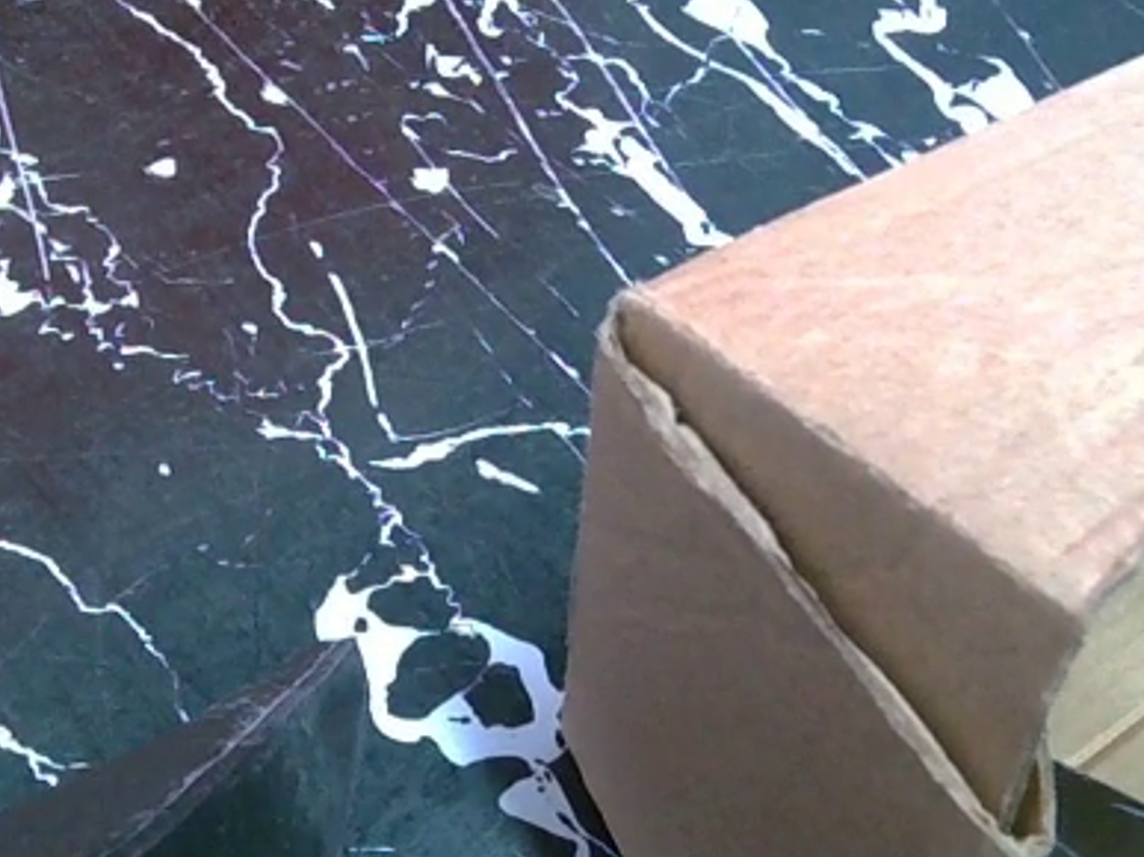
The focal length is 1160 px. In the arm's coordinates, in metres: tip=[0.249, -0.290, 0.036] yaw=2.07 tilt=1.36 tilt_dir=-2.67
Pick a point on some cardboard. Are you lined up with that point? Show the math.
Cardboard: at (914, 415)
Spot straight below the gripper: (592, 677)
Offset right in the picture ≈ 0.014 m
Offset up in the picture ≈ -0.009 m (as if seen from straight overhead; perspective puts the point's pixel above the landing spot)
Picture right, in the arm's axes = (cos(yaw), sin(yaw)) = (cos(2.07), sin(2.07)) = (-0.479, 0.878)
Picture up, in the arm's axes = (-sin(yaw), cos(yaw)) = (-0.878, -0.479)
Move = offset right * picture right + offset up * picture up = 0.014 * (-0.479, 0.878) + (-0.009) * (-0.878, -0.479) = (0.001, 0.017) m
Goal = tip + move = (0.249, -0.290) + (0.001, 0.017) = (0.250, -0.273) m
Length of the move = sqrt(0.001^2 + 0.017^2) = 0.017 m
Lined up (within 0.02 m)? 0.017 < 0.02, so yes
